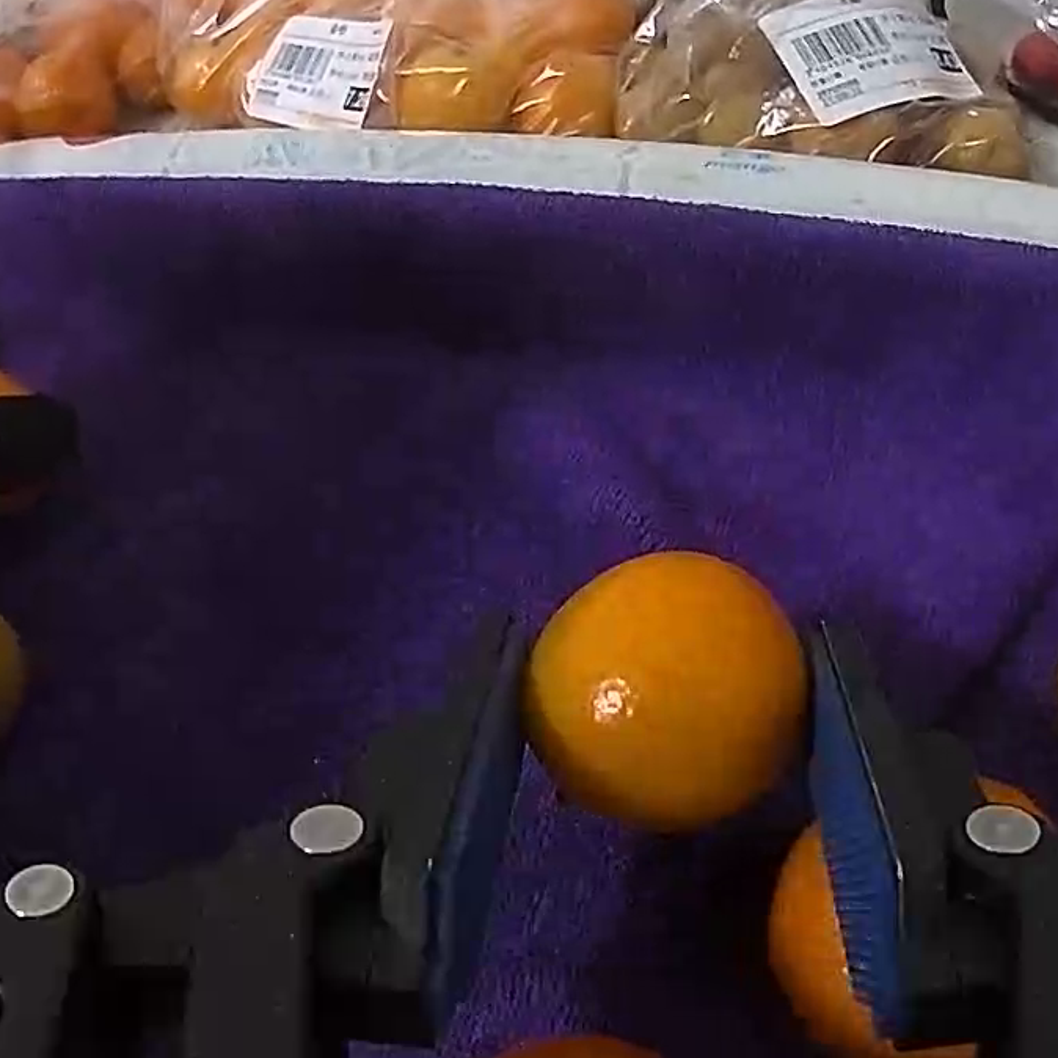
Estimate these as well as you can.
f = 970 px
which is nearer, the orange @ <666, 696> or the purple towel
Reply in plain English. Should be the orange.
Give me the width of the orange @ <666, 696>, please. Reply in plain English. My estimate is 3.2 cm.
